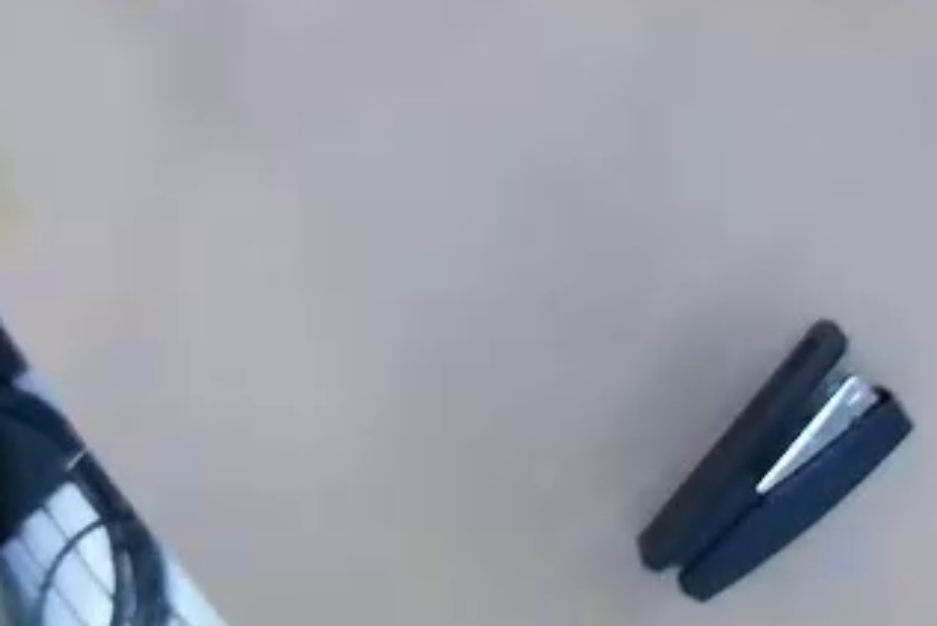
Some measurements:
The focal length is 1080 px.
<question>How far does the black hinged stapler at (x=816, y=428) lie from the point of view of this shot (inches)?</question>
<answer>16.3 inches</answer>
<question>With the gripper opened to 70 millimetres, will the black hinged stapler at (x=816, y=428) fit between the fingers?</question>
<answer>Yes</answer>
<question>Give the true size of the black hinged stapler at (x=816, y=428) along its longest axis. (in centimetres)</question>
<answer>10.5 centimetres</answer>
